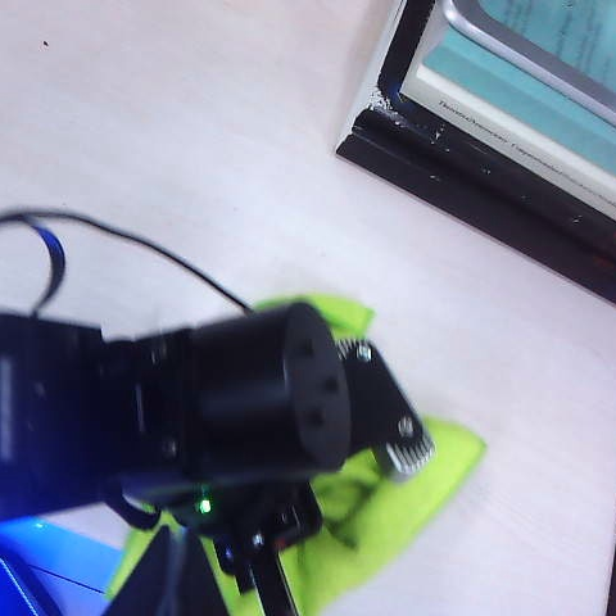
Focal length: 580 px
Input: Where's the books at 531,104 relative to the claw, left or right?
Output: Right.
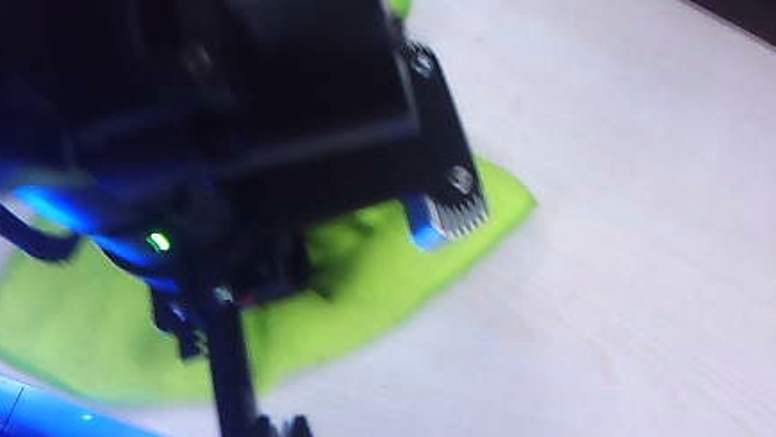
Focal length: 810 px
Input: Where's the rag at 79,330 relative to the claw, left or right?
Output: Left.
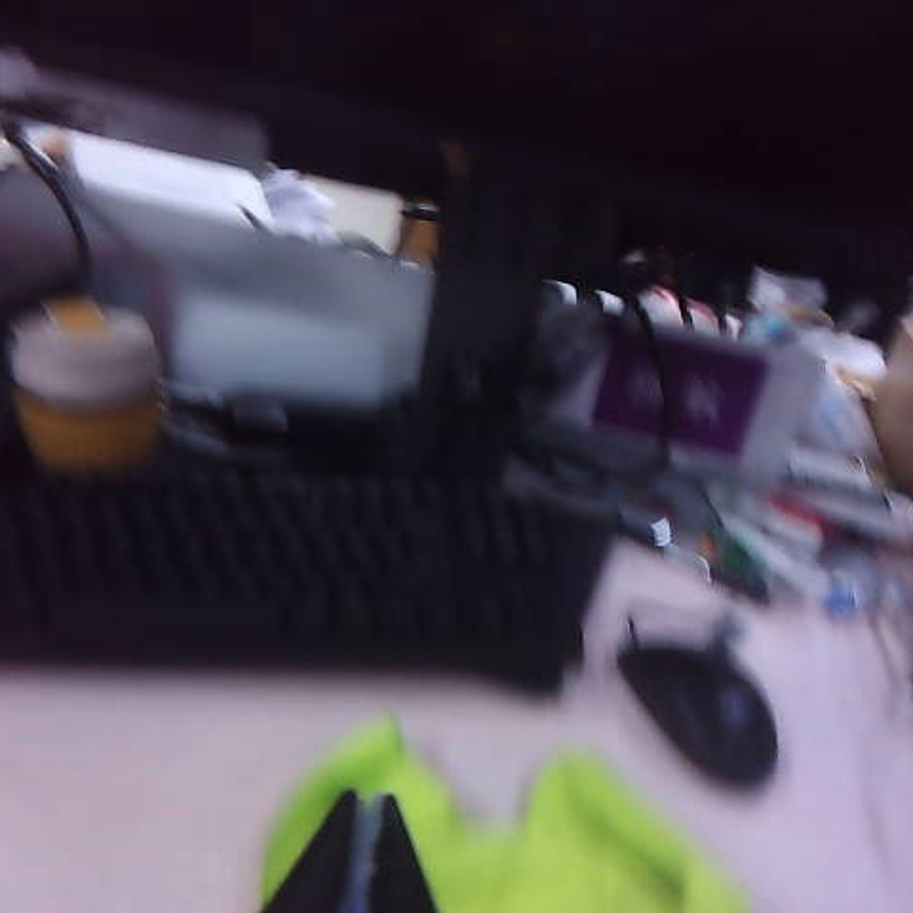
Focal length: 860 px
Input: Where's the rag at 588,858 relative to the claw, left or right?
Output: Right.
